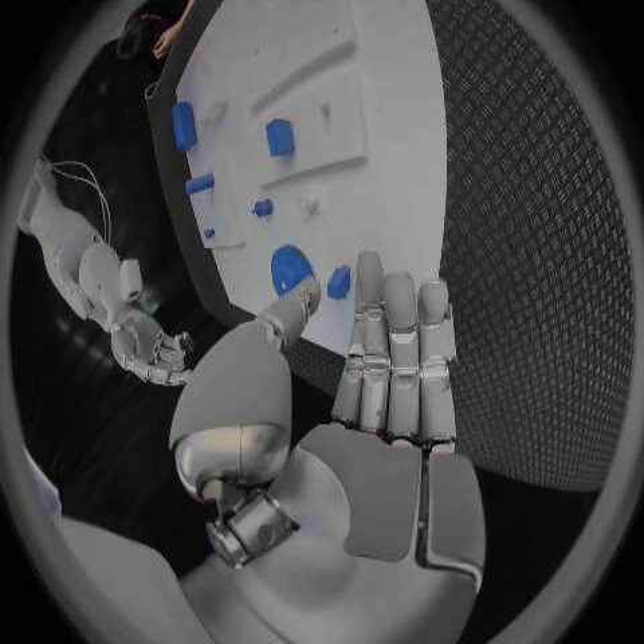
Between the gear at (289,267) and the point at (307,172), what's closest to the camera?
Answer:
the point at (307,172)
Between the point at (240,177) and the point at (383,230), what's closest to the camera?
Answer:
the point at (383,230)
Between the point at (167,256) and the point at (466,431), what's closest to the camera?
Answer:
the point at (466,431)
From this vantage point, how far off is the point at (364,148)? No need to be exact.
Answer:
approximately 9 centimeters
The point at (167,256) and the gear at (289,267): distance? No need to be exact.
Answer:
approximately 107 centimeters
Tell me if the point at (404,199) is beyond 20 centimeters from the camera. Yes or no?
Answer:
no
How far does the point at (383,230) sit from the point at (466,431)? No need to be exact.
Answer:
approximately 19 centimeters
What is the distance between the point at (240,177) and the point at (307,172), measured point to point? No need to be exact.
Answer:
approximately 10 centimeters
